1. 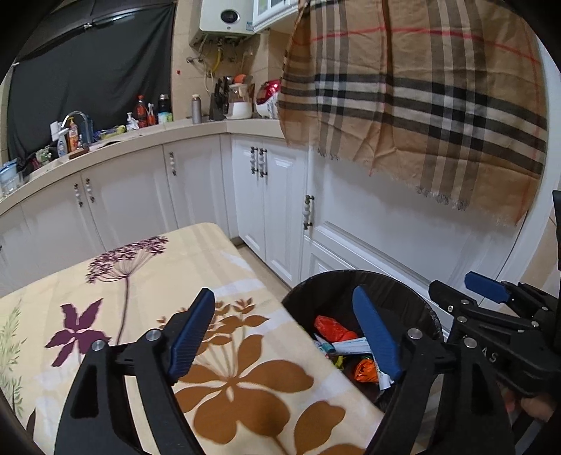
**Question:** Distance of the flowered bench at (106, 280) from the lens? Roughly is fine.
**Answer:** Approximately 10 inches.

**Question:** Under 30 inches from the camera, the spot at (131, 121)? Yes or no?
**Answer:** No.

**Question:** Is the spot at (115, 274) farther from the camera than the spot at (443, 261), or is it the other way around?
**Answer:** I think the spot at (443, 261).

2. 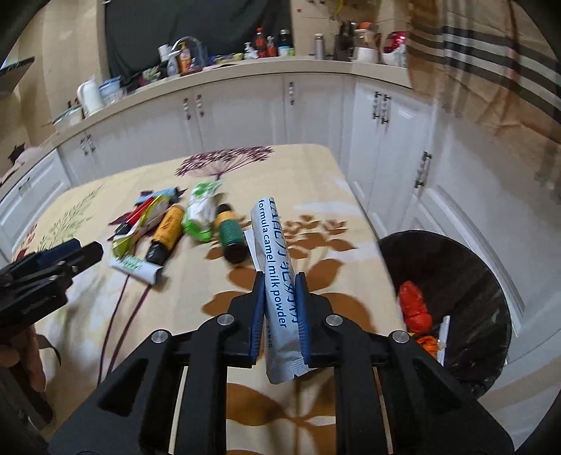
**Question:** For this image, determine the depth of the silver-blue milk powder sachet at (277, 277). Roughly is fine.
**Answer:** 4 inches, roughly.

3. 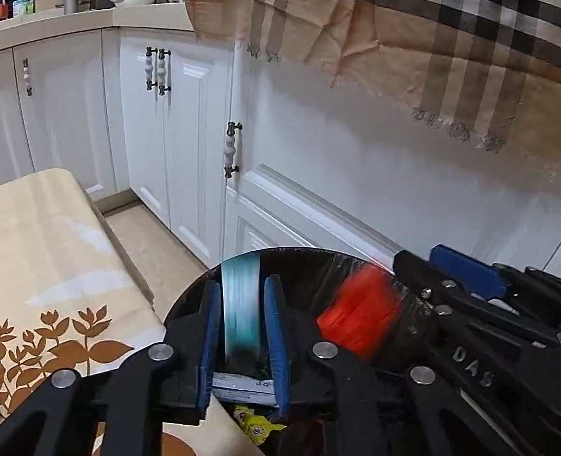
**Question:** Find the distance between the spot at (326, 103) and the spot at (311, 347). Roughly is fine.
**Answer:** It's about 16 inches.

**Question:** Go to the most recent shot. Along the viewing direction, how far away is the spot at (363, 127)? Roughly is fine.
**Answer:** Estimated at 16 inches.

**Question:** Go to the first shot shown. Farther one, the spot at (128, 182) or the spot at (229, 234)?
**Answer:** The spot at (229, 234) is the more distant one.

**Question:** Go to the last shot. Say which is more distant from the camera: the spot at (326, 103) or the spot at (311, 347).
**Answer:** It's the spot at (326, 103).

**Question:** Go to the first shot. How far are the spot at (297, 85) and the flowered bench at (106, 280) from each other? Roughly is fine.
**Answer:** About 23 inches.

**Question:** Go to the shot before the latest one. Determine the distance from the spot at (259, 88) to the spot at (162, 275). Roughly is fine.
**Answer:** They're about 38 inches apart.

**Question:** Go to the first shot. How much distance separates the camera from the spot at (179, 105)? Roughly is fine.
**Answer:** Looks like 46 inches.

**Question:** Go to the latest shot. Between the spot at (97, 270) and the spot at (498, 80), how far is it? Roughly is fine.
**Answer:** Just about 15 inches.

